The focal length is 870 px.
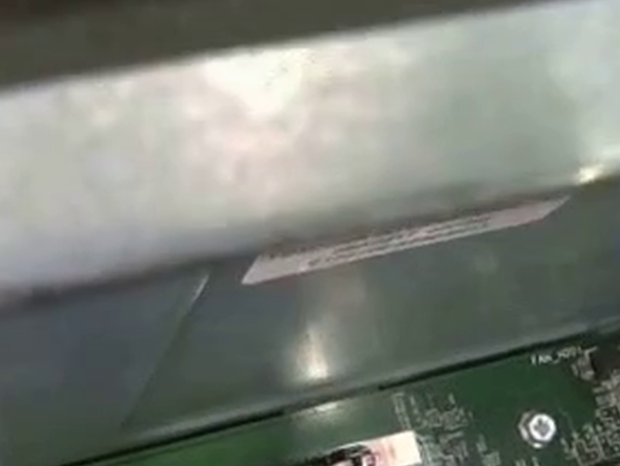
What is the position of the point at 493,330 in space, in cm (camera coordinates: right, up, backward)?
(3.3, -1.8, -16.8)

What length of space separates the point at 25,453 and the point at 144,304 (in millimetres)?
77

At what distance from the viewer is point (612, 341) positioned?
21.0 cm

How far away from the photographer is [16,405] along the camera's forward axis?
102 mm

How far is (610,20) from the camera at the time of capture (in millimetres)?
35

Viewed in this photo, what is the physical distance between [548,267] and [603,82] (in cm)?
9.0

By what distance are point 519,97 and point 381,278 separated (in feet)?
0.207

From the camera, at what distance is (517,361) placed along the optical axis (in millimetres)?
202

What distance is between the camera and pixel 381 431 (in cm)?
18.6

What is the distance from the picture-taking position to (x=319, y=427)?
181 millimetres

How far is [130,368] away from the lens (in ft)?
0.330

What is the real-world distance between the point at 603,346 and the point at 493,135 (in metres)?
0.189

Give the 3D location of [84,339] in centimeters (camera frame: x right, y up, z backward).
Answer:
(-2.2, -1.0, -8.1)

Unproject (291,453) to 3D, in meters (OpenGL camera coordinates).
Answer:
(-0.004, -0.045, -0.177)

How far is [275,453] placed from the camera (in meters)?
0.176

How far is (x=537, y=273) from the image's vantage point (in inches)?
4.81

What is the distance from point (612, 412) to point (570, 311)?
0.045 metres
